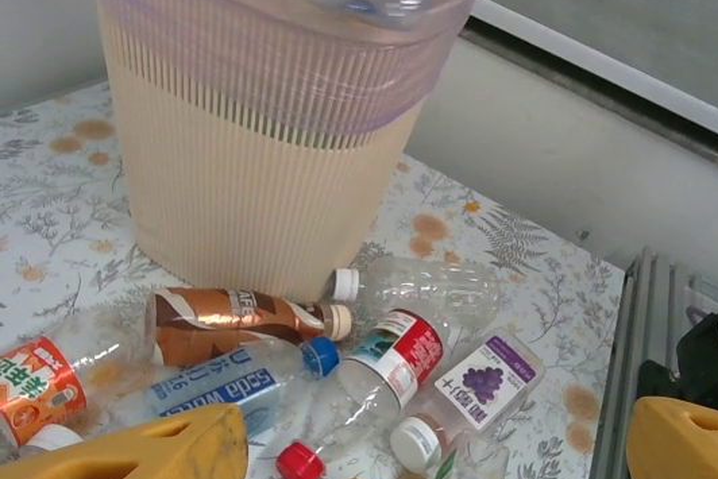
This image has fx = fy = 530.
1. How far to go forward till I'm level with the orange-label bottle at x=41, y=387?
That'd be 7.1 in.
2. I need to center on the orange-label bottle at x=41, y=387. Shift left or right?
Left, that's it.
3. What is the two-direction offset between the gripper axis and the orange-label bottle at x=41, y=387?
It's 9.6 in to the left and 6.2 in down.
